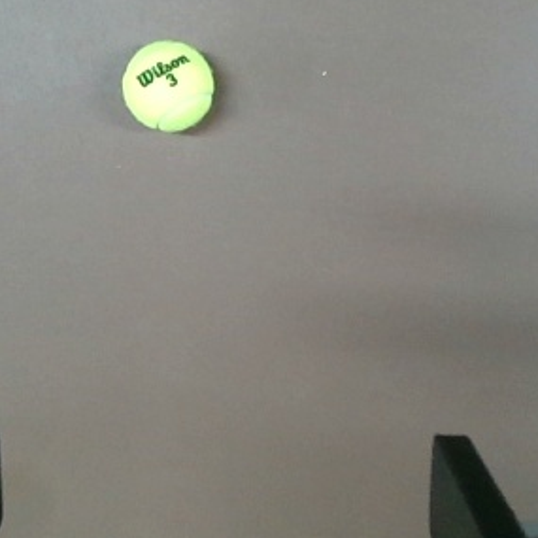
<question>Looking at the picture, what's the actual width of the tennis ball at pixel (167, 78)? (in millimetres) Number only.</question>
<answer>67</answer>
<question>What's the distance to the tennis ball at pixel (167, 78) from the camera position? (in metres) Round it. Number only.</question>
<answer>0.54</answer>
